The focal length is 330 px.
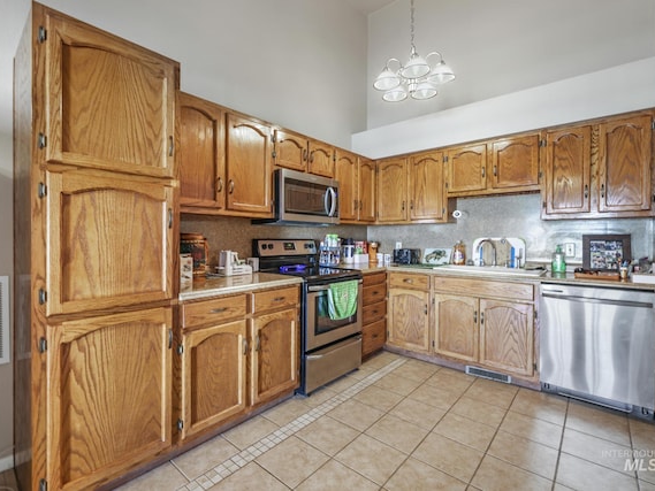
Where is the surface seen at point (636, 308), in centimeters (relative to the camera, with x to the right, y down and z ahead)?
(208, 43, 230)

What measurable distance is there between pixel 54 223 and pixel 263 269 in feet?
5.93

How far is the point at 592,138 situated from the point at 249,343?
3102mm

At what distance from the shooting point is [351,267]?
344cm

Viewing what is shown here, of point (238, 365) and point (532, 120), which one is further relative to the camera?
point (532, 120)

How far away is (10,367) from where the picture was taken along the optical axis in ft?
5.59

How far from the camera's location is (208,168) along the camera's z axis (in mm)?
2310

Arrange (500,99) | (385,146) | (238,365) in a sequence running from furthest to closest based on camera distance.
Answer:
1. (385,146)
2. (500,99)
3. (238,365)

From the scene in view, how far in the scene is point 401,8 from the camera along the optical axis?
4.17m

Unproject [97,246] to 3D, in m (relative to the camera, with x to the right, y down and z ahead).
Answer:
(-1.05, 0.00, 1.46)

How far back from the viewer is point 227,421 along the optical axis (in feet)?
6.66

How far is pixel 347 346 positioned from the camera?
2.89 metres

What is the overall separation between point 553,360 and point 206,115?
319 centimetres

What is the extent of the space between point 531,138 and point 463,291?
1.49m

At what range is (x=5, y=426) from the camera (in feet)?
5.58

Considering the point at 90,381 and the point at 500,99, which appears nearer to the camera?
the point at 90,381

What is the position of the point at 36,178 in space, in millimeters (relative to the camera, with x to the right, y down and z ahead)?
(-1192, -273, 1304)

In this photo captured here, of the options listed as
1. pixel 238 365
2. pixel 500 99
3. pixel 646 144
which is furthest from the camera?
pixel 500 99

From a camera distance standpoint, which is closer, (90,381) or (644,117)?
(90,381)

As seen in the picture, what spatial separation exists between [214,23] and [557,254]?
3.54 metres

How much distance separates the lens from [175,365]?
1747mm

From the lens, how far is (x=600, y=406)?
2.47 meters

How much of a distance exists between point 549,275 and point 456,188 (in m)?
1.15
